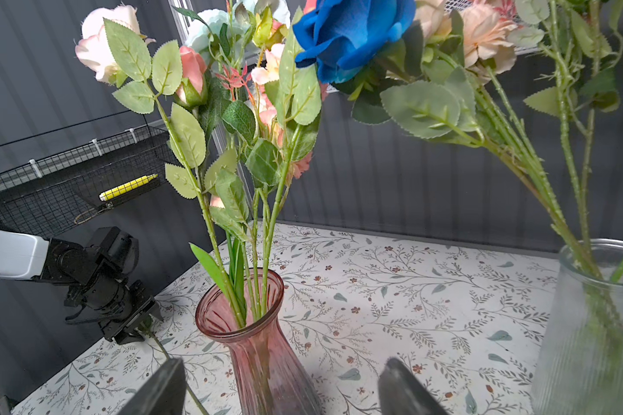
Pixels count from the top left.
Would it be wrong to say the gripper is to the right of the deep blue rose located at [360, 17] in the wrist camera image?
yes

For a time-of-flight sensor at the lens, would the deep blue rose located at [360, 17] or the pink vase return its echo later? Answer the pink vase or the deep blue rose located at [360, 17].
the pink vase

